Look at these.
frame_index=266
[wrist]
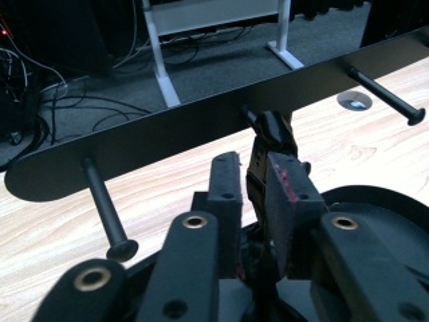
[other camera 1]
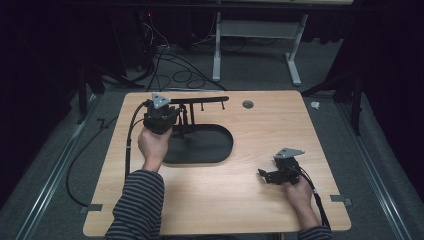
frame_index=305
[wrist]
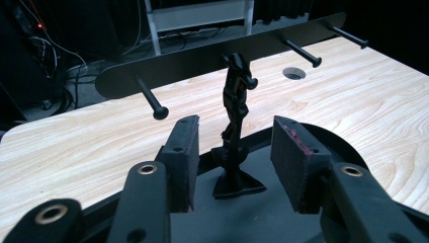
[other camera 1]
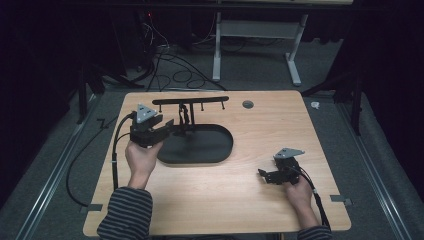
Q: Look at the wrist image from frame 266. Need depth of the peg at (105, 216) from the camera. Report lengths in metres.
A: It's 0.082 m away.
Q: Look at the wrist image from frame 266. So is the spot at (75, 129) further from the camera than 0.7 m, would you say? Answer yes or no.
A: yes
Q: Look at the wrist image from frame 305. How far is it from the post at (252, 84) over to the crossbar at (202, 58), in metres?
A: Looks like 0.044 m.
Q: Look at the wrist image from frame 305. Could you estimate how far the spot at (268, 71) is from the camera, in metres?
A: Around 0.484 m.
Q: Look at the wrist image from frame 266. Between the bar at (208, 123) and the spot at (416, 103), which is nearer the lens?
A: The bar at (208, 123) is nearer the lens.
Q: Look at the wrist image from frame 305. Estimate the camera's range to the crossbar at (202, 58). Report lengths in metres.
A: It's about 0.163 m away.
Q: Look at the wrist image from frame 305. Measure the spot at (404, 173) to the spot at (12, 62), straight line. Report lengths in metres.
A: Straight line: 1.521 m.
